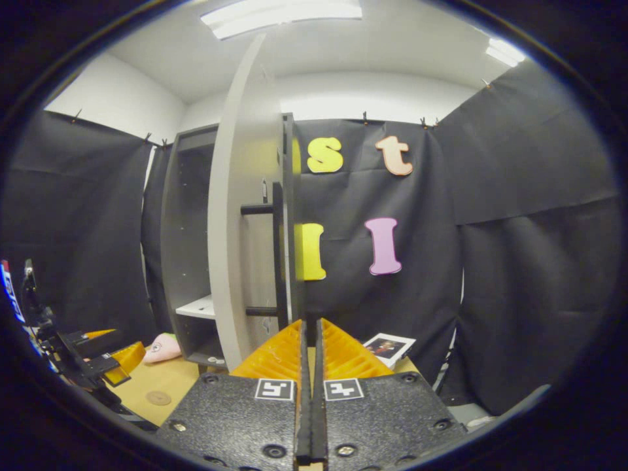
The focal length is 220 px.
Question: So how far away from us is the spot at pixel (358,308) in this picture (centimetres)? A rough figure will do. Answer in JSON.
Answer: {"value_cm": 90}

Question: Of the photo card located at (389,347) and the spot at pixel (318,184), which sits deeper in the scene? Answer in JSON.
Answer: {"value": "spot at pixel (318,184)"}

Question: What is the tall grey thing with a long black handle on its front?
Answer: It is the open door of a cabinet.

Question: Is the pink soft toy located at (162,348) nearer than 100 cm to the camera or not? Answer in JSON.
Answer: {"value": true}

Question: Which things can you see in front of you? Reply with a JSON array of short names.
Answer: ["cabinet with open door", "black curtains", "letter shapes", "pink soft object", "printed picture", "gripper fingers", "ceiling lights"]

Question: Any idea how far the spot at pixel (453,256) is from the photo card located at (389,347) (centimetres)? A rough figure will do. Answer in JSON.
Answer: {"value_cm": 59}

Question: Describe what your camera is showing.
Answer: Your gripper is in front of a grey cabinet with its door open, in a space hung with black curtains that have yellow, pink and orange letter shapes on them.

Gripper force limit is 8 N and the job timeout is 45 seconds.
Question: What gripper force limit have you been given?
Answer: 8 N

